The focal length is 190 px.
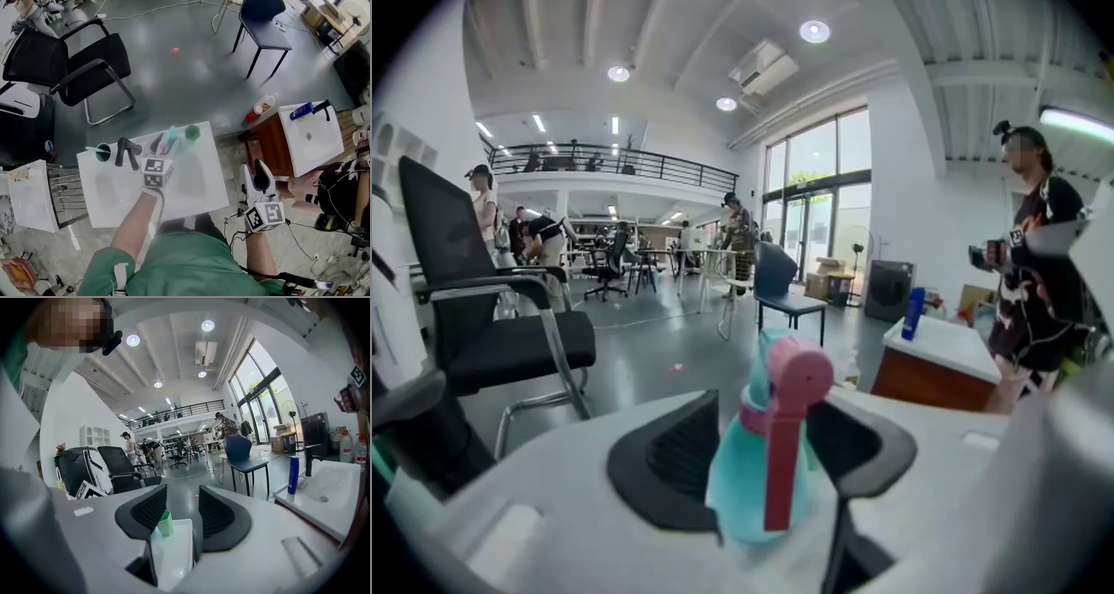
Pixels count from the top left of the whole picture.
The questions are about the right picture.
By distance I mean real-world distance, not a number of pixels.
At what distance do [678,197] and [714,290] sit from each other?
3107 mm

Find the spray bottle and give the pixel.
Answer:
[749,482]

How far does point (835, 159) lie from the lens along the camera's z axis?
130.10 inches

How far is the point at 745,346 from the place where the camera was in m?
1.438

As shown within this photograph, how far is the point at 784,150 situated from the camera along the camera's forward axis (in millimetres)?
4436

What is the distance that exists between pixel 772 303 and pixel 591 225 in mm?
5288

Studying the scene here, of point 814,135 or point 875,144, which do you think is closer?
point 875,144

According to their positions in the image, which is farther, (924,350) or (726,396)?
(726,396)

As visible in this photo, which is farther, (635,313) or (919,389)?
(635,313)

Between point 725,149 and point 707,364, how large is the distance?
6477 millimetres

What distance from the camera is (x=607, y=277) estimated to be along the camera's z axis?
7.740 feet

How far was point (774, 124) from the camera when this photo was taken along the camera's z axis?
3.892m

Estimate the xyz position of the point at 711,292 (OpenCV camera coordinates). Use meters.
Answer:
(-0.535, -0.064, 3.146)

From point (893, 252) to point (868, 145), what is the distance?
88.74 inches

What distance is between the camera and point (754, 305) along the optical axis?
8.619 feet

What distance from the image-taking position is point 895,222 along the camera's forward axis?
7.956 ft

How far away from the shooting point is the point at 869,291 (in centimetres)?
241.0

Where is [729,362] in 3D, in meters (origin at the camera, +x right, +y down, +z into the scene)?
(-0.088, 0.428, 1.203)
